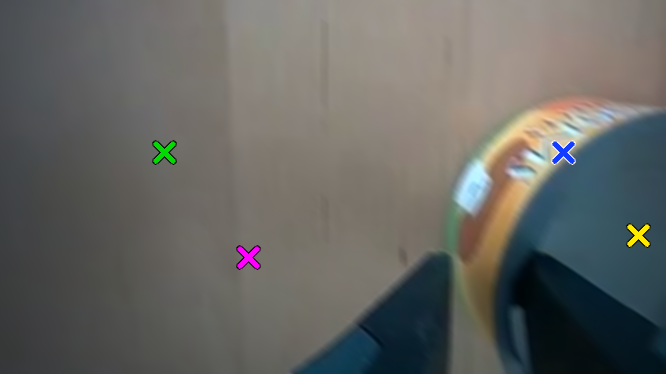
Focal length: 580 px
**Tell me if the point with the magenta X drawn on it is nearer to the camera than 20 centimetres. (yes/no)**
yes

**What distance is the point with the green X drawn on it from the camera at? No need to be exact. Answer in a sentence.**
From the lens, the point with the green X drawn on it is about 11 centimetres away.

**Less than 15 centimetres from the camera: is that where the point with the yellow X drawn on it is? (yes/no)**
yes

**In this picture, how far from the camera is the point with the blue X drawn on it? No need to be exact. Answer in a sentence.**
The depth at the point with the blue X drawn on it is 9 centimetres.

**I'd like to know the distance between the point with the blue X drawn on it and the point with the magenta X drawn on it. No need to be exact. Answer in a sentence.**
The 3D distance between the point with the blue X drawn on it and the point with the magenta X drawn on it comes to 6 centimetres.

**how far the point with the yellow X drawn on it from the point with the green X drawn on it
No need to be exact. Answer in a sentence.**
From the point with the yellow X drawn on it to the point with the green X drawn on it it is 10 centimetres.

